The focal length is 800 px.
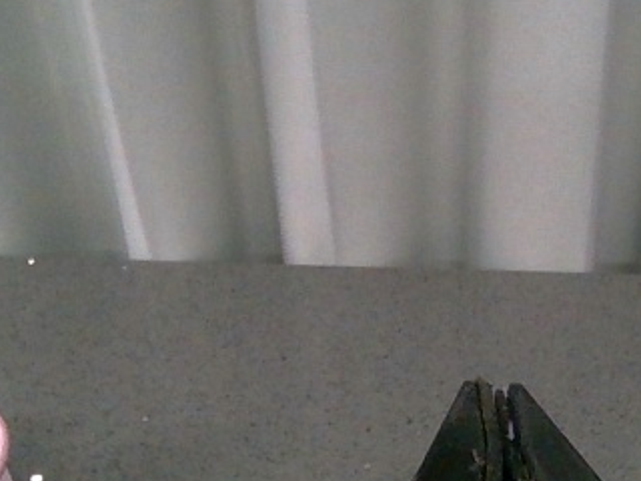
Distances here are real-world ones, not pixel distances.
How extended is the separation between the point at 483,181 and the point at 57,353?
338 mm

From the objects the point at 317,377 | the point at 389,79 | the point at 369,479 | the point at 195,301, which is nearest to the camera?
the point at 369,479

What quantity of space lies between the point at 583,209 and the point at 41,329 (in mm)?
416

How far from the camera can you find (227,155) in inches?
25.87

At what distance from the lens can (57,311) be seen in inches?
24.51

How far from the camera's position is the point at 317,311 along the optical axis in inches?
23.59

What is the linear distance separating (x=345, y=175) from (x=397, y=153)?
0.144 feet

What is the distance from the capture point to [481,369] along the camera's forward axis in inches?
20.64

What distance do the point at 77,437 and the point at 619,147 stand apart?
43.4 centimetres

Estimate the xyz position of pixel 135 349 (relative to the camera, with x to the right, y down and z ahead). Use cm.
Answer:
(-12.8, 7.6, 57.5)

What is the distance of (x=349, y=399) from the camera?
50.8 centimetres

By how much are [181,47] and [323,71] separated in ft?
0.37

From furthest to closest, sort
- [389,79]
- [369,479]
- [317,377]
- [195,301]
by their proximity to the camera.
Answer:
1. [195,301]
2. [389,79]
3. [317,377]
4. [369,479]

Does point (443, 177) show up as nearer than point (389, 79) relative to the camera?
No

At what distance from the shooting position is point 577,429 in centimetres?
46.9

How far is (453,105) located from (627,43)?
5.31 inches

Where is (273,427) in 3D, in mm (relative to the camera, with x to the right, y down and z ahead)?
(-28, 114, 492)

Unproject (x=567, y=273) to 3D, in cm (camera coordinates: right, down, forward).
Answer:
(19.7, 2.6, 61.8)

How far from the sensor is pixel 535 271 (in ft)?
2.08

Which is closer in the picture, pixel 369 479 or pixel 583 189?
pixel 369 479

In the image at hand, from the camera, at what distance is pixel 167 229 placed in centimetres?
67.1

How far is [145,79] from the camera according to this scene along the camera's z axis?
0.60 meters

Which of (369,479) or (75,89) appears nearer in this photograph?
(369,479)
